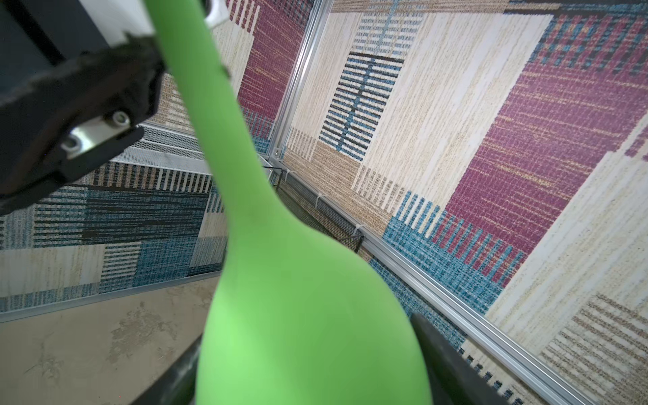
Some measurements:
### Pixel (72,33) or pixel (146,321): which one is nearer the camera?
pixel (72,33)

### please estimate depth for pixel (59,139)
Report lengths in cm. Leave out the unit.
9.0

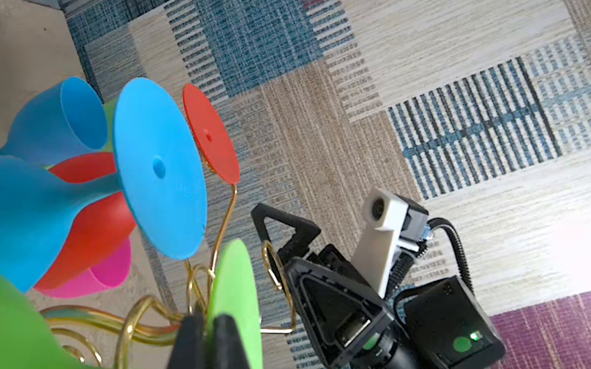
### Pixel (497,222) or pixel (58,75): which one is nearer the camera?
pixel (58,75)

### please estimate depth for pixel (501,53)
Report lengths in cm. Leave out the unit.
75.0

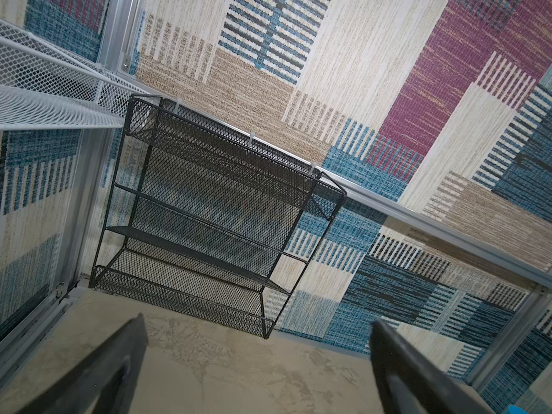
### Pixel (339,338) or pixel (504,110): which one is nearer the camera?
pixel (504,110)

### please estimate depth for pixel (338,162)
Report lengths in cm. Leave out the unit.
51.8

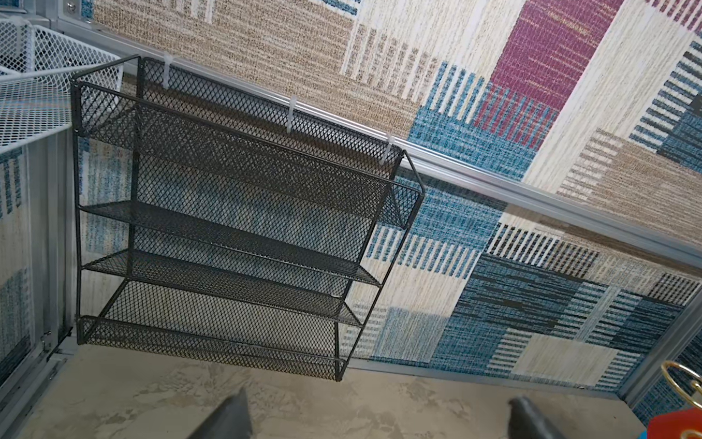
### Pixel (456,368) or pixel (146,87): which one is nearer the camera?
pixel (146,87)

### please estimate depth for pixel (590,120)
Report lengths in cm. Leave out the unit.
51.7

